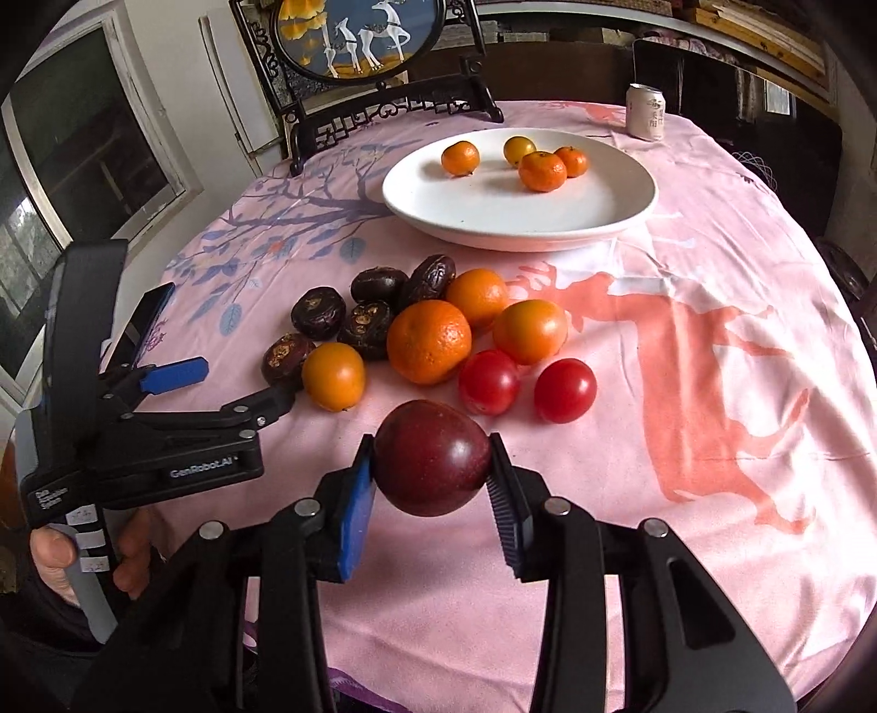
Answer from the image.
Measured across, the dark red plum comes to four centimetres.
Between the white plate and the drink can, the one that lies farther from the camera is the drink can.
From the camera's viewpoint, the closer of the dark red plum and the dark carved chair is the dark red plum.
